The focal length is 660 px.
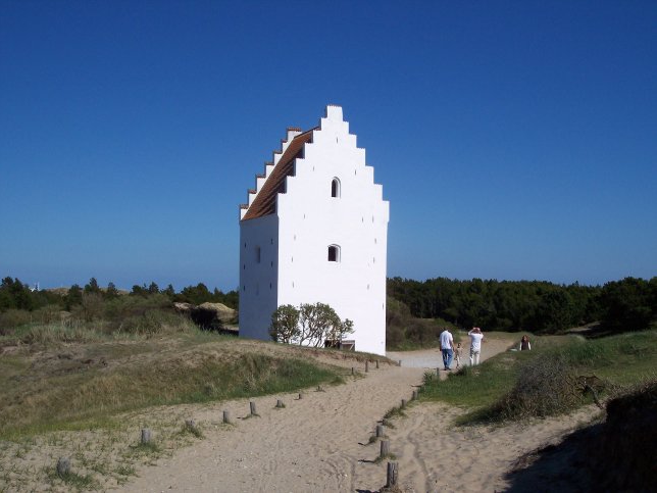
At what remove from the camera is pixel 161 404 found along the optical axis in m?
16.7

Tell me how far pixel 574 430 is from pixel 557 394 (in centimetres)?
165

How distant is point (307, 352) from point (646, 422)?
16384 millimetres

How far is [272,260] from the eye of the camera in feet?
94.1

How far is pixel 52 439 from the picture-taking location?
466 inches

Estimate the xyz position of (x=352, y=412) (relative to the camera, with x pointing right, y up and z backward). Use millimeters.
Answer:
(555, -3855, -15243)

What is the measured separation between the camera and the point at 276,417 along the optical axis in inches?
587

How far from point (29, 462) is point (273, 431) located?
4.93 metres

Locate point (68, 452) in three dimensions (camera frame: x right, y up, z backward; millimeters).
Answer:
(-4322, -3431, -10942)

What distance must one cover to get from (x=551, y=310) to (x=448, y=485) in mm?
34761

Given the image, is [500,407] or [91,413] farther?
[91,413]

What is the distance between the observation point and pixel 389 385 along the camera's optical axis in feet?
62.1

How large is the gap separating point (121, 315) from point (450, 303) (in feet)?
82.3

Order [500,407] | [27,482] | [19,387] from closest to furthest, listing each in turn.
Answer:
[27,482]
[500,407]
[19,387]

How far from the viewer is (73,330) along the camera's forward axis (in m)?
26.9

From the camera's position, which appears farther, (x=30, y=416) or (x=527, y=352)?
(x=527, y=352)

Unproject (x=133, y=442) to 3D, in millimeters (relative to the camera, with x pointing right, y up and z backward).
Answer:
(-3561, -3570, -11981)

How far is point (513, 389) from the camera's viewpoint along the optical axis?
40.4 ft

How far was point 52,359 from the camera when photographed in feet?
73.0

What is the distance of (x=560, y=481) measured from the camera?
27.1 feet

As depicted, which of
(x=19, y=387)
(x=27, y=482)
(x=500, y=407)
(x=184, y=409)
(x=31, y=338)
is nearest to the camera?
(x=27, y=482)

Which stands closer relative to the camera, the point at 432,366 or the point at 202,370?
the point at 202,370

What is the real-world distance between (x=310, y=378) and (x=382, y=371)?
11.9 ft
